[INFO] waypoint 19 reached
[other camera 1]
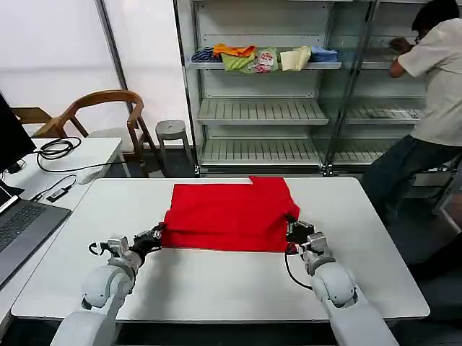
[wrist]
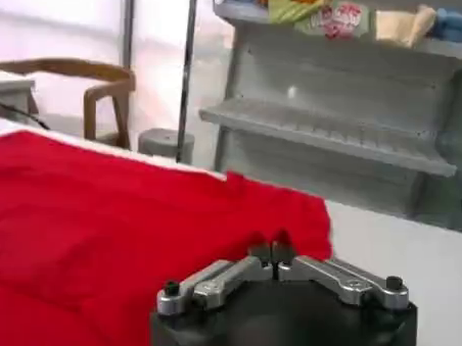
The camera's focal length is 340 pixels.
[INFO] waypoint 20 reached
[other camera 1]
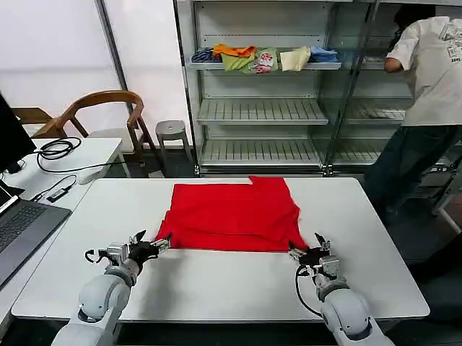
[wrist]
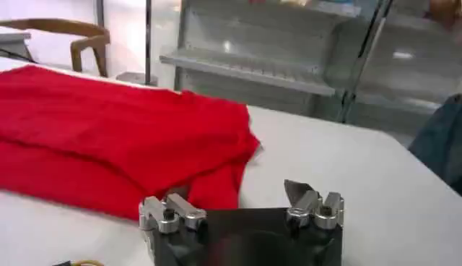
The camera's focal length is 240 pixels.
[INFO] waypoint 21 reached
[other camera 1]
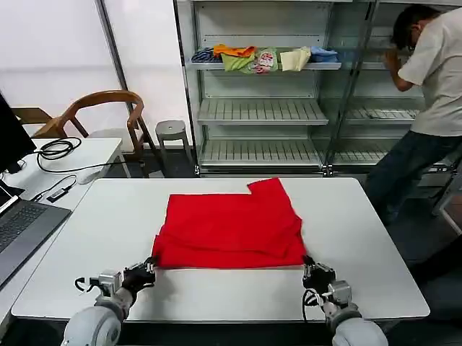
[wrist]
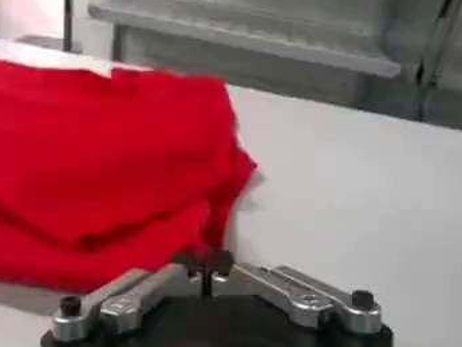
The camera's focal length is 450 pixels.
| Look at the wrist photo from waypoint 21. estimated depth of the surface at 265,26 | 54.6 inches |
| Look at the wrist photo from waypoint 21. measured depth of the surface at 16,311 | 8.5 inches |
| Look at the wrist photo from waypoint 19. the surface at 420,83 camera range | 50.7 inches |
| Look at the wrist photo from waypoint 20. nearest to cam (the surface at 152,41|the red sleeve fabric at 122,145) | the red sleeve fabric at 122,145 |
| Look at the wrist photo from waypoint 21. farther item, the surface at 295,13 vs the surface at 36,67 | the surface at 295,13 |
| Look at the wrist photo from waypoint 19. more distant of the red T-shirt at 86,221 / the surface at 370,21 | the surface at 370,21 |
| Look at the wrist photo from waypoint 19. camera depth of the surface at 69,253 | 12.0 inches |
